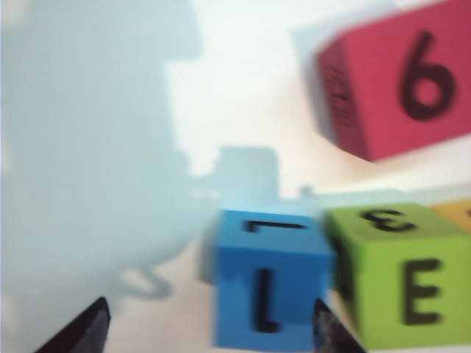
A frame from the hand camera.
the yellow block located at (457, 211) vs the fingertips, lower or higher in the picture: Higher.
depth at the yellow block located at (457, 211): 17.2 centimeters.
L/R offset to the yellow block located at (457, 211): Right 11.9 centimeters.
